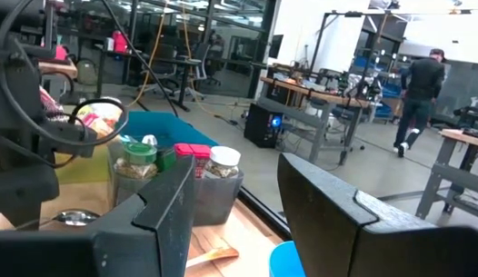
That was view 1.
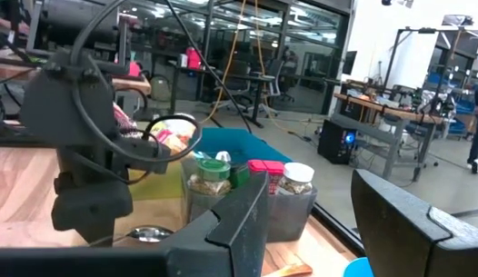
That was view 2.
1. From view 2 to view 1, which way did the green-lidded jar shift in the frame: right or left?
left
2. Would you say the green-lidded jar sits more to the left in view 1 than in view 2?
yes
